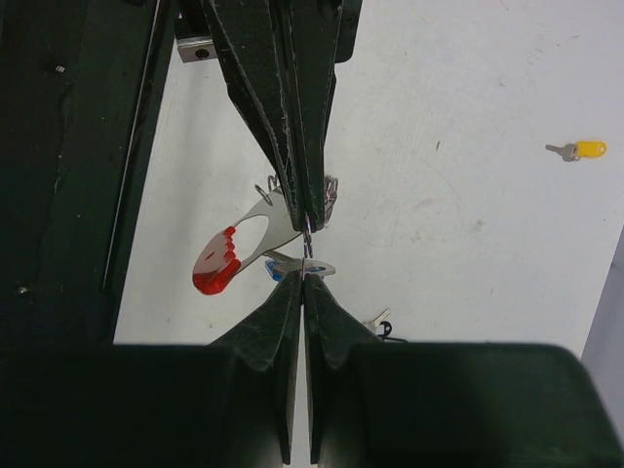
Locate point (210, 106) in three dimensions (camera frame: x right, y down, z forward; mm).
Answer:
(-115, -145, 441)

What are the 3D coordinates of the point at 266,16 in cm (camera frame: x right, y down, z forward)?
(-1.3, -6.7, 11.8)

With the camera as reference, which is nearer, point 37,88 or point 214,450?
point 214,450

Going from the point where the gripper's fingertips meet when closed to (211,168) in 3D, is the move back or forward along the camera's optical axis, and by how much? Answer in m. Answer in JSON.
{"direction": "forward", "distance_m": 0.302}

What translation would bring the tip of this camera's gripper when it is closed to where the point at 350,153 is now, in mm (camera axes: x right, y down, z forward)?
(54, -119, 336)

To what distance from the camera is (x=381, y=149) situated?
0.494 metres

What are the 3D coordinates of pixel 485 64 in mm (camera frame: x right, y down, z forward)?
(234, -224, 508)

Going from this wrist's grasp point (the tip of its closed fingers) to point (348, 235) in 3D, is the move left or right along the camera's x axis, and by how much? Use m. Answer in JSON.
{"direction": "right", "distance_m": 0.053}

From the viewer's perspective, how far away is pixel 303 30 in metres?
0.121

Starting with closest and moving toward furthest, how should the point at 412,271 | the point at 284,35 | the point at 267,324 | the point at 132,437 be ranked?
the point at 132,437
the point at 267,324
the point at 284,35
the point at 412,271

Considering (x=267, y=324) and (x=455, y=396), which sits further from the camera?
(x=267, y=324)

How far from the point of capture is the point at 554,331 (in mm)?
600

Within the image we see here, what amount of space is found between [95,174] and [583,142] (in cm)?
65.5

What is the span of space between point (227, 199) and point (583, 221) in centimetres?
53.2

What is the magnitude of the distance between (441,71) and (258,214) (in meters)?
0.408

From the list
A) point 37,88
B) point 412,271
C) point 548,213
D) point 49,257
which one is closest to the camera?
point 37,88

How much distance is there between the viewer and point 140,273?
45.1cm

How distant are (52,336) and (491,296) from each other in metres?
0.581

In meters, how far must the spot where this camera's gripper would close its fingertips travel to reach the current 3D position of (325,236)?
0.346

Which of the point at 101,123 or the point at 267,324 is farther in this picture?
the point at 101,123

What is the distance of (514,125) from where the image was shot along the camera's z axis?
531mm

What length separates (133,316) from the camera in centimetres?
45.5

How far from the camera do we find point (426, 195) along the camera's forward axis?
1.698 ft

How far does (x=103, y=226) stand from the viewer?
436mm

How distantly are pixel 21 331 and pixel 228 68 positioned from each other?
434 mm

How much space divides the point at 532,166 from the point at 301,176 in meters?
0.522

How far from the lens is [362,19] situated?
1.523 feet
